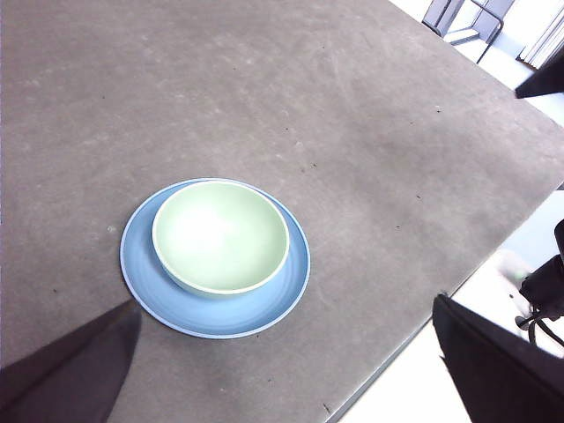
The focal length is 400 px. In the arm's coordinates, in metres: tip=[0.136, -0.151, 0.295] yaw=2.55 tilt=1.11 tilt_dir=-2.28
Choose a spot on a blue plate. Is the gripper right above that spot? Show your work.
Blue plate: pixel (273, 304)
Spot straight below the gripper: below the image
Error right in the image ≈ 0.045 m
Error up in the image ≈ 0.150 m
Image right, in the arm's axes = (cos(yaw), sin(yaw)) = (cos(2.55), sin(2.55)) = (-0.830, 0.558)
Image up, in the arm's axes = (-sin(yaw), cos(yaw)) = (-0.558, -0.830)
Move = error right × image right + error up × image up = 0.045 × (-0.830, 0.558) + 0.150 × (-0.558, -0.830) = (-0.121, -0.099) m
Target = tip + move = (0.136, -0.151) + (-0.121, -0.099) = (0.015, -0.250) m
Length of the move = √((-0.121)² + (-0.099)²) = 0.156 m
Lined up (within 0.02 m)? 0.156 ≥ 0.02, so no
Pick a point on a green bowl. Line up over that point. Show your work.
Green bowl: pixel (220, 236)
Spot straight below the gripper: below the image
Error right in the image ≈ -0.021 m
Error up in the image ≈ 0.225 m
Image right, in the arm's axes = (cos(yaw), sin(yaw)) = (cos(2.55), sin(2.55)) = (-0.830, 0.558)
Image up, in the arm's axes = (-sin(yaw), cos(yaw)) = (-0.558, -0.830)
Move = error right × image right + error up × image up = -0.021 × (-0.830, 0.558) + 0.225 × (-0.558, -0.830) = (-0.108, -0.198) m
Target = tip + move = (0.136, -0.151) + (-0.108, -0.198) = (0.028, -0.349) m
Length of the move = √((-0.108)² + (-0.198)²) = 0.226 m
Lined up before moving (within 0.02 m)? 0.226 ≥ 0.02, so no
